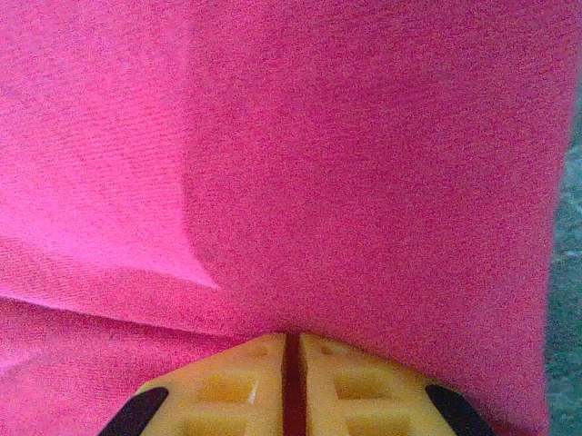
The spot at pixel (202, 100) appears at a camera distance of 7 cm.
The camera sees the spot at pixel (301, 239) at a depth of 7 cm.
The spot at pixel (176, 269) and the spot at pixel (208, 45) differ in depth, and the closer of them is the spot at pixel (208, 45).
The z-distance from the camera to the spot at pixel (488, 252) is 6 cm.
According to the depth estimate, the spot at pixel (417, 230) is 6 cm from the camera.
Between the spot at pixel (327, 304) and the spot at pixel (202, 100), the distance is 5 cm.
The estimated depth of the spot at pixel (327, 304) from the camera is 7 cm.
